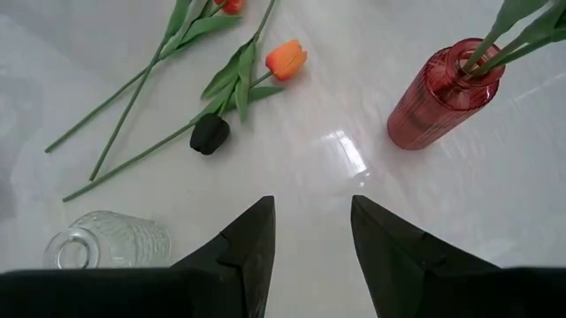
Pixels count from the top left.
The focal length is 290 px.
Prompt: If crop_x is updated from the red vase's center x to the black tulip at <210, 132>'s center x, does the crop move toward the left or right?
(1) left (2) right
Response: 1

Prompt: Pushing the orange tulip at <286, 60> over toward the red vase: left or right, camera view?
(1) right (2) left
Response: 1

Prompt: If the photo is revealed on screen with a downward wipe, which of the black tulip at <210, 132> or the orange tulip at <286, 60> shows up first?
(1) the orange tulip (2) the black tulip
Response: 1

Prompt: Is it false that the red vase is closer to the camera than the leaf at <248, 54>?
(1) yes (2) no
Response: 2

